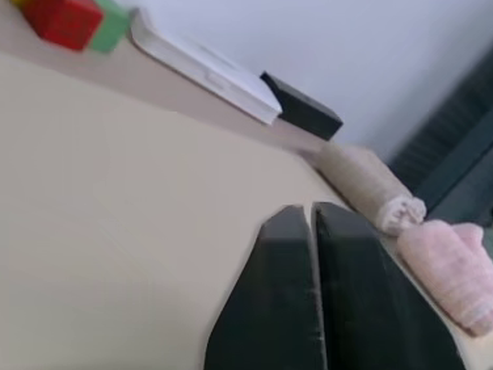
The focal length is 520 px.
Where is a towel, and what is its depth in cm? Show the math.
Position in the image: (355, 171)
Endpoints: (328, 144), (409, 226)
Apparent size = √((409 − 328)² + (226 − 144)²) = 115 px
True size ≈ 13.7 cm
Distance from the camera = focal length × true size / apparent size = 520 × 13.7 / 115 = 61.9 cm
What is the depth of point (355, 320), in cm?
6.3
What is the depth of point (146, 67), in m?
0.52
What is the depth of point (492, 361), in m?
0.50
